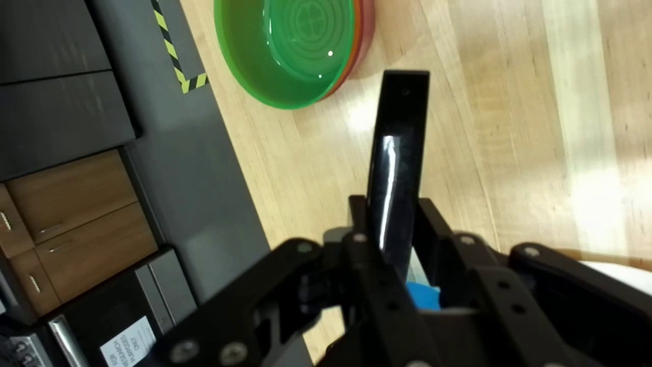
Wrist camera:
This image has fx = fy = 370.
**Question:** Tell me the distance between the camera and the green bowl near (290, 56).
**Answer:** about 1.1 feet

**Question:** How much more distant from the viewpoint is the surface at (82, 146) than the surface at (253, 37)?
**Answer:** about 5.8 feet

**Question:** Compare the depth of the surface at (192, 290) and the surface at (87, 47). Which is farther?
**Answer:** the surface at (192, 290)

